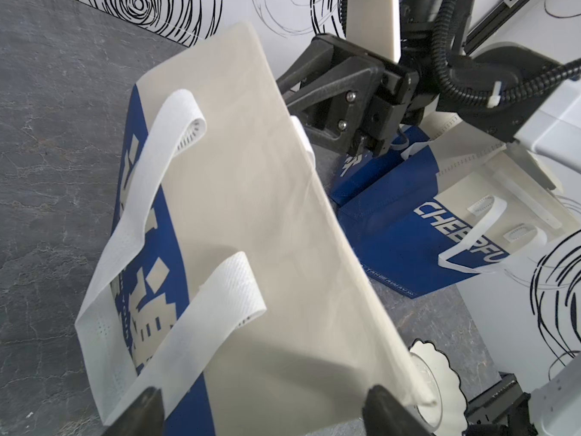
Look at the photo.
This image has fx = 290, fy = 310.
Q: Which way should I jog the tool to line it up with the white handle @ [226, 303], left or right?
A: left
Q: To center the gripper's aim on the bag @ [244, 247], which vertical direction in the camera picture?
A: up
Q: 1.1 in forward along the gripper axis — would that still leave it short of the bag @ [244, 247]? Reply YES or NO.
A: YES
Q: Up or down, going by the wrist camera, to point the end effector at the white handle @ [226, 303]?
A: up
